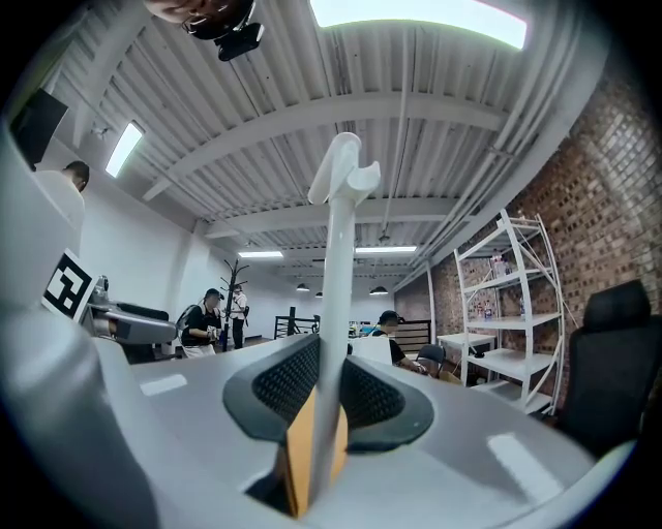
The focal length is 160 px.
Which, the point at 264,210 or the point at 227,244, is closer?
the point at 264,210

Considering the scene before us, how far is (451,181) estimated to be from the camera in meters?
1.762

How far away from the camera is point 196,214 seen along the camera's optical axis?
8.969 feet

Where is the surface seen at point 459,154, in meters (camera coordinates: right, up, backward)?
(1.564, 1.298, -1.336)

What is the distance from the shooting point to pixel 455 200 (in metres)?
2.036

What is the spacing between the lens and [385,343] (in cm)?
48.9

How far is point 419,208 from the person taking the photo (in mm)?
2122

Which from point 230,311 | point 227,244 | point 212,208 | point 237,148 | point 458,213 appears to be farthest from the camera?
point 227,244

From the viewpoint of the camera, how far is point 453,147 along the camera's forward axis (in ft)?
4.190

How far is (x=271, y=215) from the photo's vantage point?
2.677 m

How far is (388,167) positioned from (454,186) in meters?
1.125

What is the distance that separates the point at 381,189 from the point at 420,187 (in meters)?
0.598

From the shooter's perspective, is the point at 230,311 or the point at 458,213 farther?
the point at 458,213

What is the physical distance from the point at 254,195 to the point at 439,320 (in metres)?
4.625

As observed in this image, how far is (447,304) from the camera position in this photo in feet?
9.263

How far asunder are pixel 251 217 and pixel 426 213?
306.0 cm

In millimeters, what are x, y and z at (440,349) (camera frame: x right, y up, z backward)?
(1246, -1014, -1416)

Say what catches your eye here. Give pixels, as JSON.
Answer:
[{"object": "dustpan", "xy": [336, 309]}]
